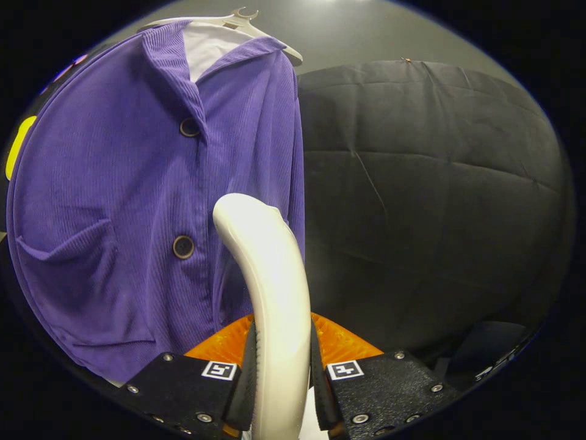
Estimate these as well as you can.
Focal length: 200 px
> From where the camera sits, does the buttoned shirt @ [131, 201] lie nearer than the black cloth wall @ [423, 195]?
yep
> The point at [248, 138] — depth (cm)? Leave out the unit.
18.0
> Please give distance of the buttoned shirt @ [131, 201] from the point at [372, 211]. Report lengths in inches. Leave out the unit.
23.5
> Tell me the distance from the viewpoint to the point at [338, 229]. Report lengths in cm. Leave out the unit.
65.4
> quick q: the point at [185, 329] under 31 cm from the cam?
yep
